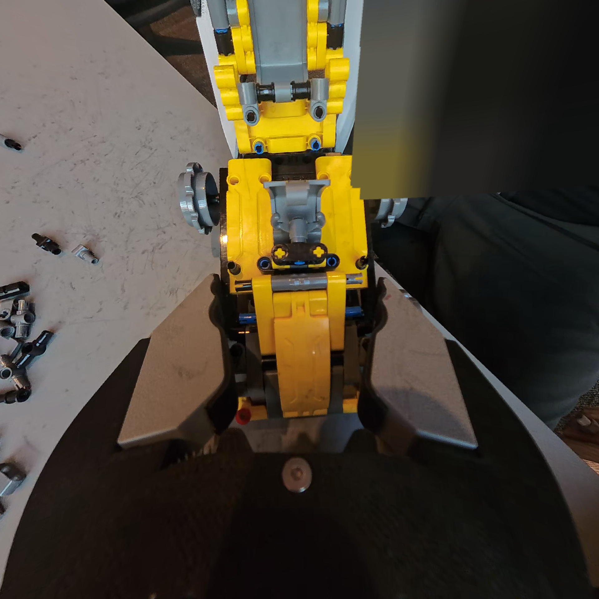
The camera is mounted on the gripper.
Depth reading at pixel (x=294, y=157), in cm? 13.7 cm
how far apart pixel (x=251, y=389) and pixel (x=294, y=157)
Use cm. 12.3 cm
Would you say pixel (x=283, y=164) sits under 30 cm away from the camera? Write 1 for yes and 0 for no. 1
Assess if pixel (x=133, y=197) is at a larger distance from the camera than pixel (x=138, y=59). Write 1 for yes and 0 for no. 0
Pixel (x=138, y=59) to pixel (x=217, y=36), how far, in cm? 21.7 cm
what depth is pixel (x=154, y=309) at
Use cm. 16.7 cm
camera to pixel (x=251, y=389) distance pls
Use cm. 12.2 cm
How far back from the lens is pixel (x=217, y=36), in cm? 10.1 cm
